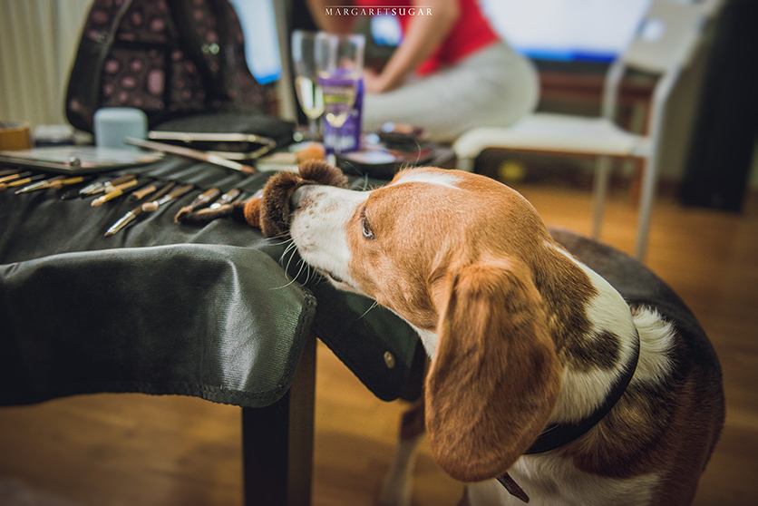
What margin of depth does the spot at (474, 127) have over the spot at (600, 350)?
About 0.80 metres
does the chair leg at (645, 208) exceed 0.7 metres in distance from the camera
Yes
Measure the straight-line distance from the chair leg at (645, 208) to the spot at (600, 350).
About 0.96 metres
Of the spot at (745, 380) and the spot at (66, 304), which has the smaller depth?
The spot at (66, 304)
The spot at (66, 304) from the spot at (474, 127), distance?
About 1.01 metres
